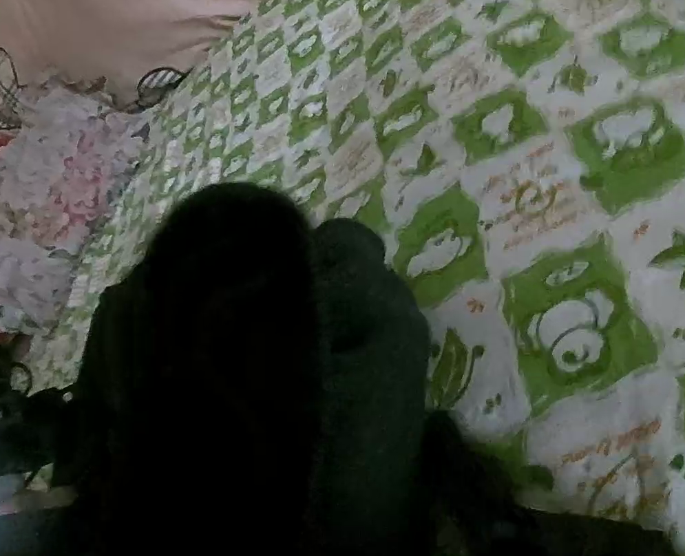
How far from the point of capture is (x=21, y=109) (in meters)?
0.544

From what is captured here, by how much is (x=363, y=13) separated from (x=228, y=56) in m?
0.203

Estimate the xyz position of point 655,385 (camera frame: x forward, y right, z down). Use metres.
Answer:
(0.080, 0.077, 0.024)

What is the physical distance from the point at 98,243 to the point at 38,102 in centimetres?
30.1

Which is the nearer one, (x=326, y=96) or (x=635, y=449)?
(x=635, y=449)

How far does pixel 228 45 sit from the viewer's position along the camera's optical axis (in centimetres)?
45.9

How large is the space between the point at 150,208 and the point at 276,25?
25.3cm

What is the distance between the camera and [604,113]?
12.5 centimetres

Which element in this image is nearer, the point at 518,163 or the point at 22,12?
the point at 518,163

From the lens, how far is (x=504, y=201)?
143mm

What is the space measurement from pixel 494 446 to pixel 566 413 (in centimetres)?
2.3

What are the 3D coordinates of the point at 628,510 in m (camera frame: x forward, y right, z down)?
(0.072, 0.070, 0.052)

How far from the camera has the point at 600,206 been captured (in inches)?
4.48

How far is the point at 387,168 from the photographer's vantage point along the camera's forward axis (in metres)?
0.206

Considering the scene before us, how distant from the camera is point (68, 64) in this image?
503mm

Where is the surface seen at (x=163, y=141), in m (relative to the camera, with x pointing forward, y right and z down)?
(0.502, -0.231, -0.184)

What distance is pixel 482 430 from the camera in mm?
111

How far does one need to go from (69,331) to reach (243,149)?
0.357 m

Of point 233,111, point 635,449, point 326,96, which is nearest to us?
point 635,449

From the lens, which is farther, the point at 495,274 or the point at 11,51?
the point at 11,51

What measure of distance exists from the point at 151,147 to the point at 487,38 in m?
0.490

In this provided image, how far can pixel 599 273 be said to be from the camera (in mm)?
105

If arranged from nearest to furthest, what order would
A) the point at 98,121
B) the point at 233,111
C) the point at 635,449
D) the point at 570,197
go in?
the point at 635,449 < the point at 570,197 < the point at 233,111 < the point at 98,121
